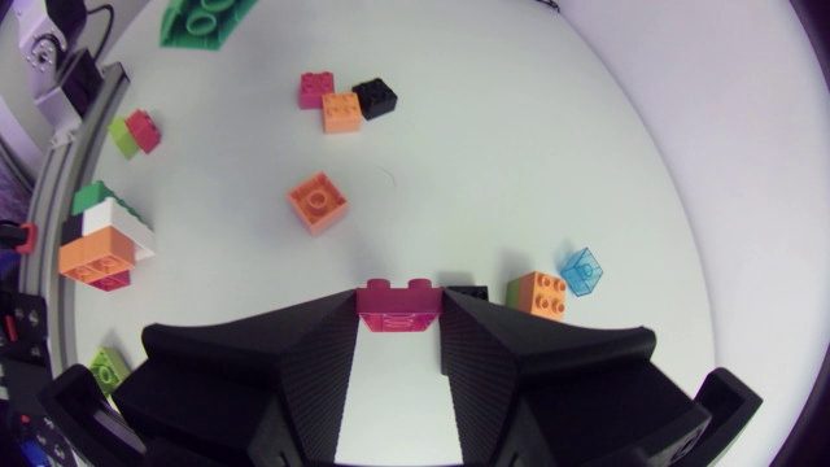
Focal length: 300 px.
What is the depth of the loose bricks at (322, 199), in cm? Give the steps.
Actual size ≈ 3.3 cm
Edge pixels: (299, 215), (338, 189)
Apparent size = √((338 - 299)² + (215 - 189)²) = 47 px
Depth = focal length · actual size / apparent size = 300 · 3.3 / 47 = 21.1 cm
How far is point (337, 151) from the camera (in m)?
0.240
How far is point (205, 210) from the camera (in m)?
0.194
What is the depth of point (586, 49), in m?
0.507
